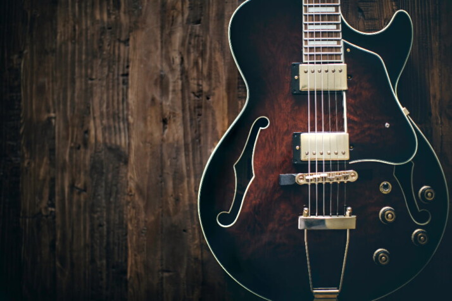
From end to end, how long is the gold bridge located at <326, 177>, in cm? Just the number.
8.9
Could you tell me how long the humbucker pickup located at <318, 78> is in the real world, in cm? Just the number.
7.9
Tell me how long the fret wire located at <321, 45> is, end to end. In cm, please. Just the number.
5.6
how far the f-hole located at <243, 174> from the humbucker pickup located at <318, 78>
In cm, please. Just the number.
17.8
